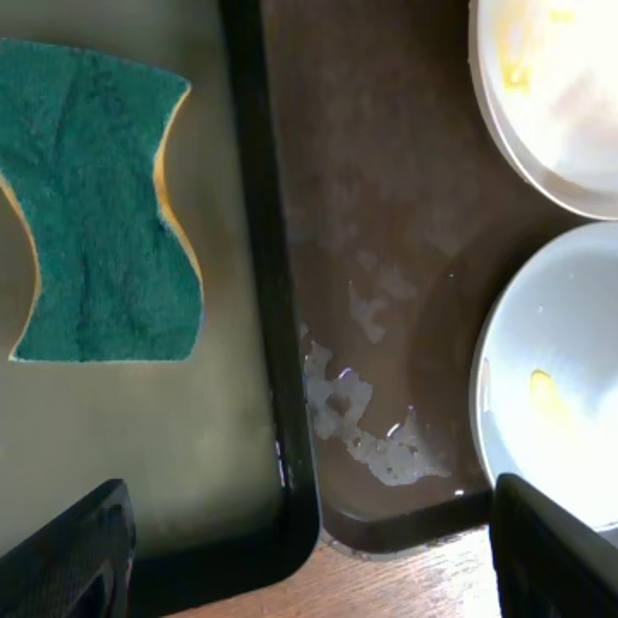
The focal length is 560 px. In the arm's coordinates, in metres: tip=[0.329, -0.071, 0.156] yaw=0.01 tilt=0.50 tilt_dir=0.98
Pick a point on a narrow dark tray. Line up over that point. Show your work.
Narrow dark tray: at (198, 575)
Going straight down, the gripper lands at: (204, 365)
Error right in the picture: about -0.004 m
Error up in the picture: about -0.090 m
Picture right, in the arm's axes = (cos(yaw), sin(yaw)) = (cos(0.01), sin(0.01)) = (1.000, 0.010)
Picture up, in the arm's axes = (-sin(yaw), cos(yaw)) = (-0.010, 1.000)
Move = error right * picture right + error up * picture up = -0.004 * (1.000, 0.010) + (-0.090) * (-0.010, 1.000) = (-0.003, -0.090) m
New position = tip + move = (0.329, -0.071) + (-0.003, -0.090) = (0.326, -0.161) m
Distance to move = sqrt((-0.003)^2 + (-0.090)^2) = 0.090 m
Lined up already (within 0.02 m)? 0.090 >= 0.02, so no
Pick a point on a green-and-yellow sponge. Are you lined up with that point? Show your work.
Green-and-yellow sponge: at (79, 105)
Going straight down, the gripper lands at: (204, 365)
Error right in the picture: about -0.049 m
Error up in the picture: about 0.101 m
Picture right, in the arm's axes = (cos(yaw), sin(yaw)) = (cos(0.01), sin(0.01)) = (1.000, 0.010)
Picture up, in the arm's axes = (-sin(yaw), cos(yaw)) = (-0.010, 1.000)
Move = error right * picture right + error up * picture up = -0.049 * (1.000, 0.010) + 0.101 * (-0.010, 1.000) = (-0.050, 0.101) m
New position = tip + move = (0.329, -0.071) + (-0.050, 0.101) = (0.279, 0.030) m
Distance to move = sqrt((-0.050)^2 + 0.101^2) = 0.113 m
Lined up (within 0.02 m)? 0.113 >= 0.02, so no
